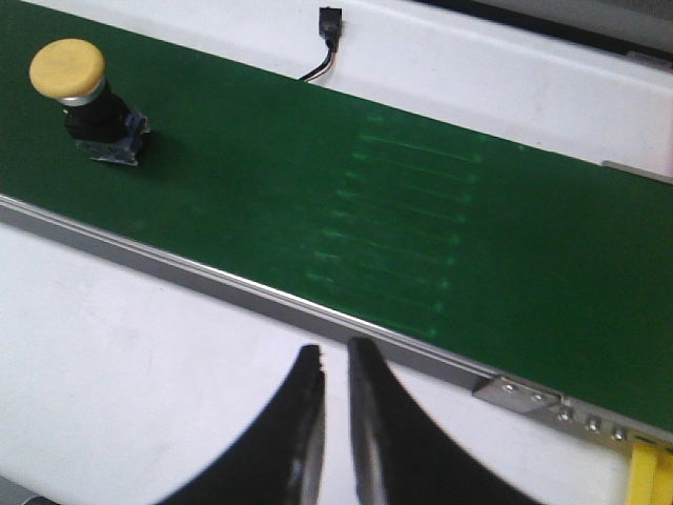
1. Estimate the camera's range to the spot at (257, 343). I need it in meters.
0.36m.
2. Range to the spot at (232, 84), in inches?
14in.
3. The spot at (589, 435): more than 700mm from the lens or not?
No.
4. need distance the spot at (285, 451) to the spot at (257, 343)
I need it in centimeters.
28cm.
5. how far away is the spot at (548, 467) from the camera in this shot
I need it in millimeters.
326mm.
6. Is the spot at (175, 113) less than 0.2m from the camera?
No.
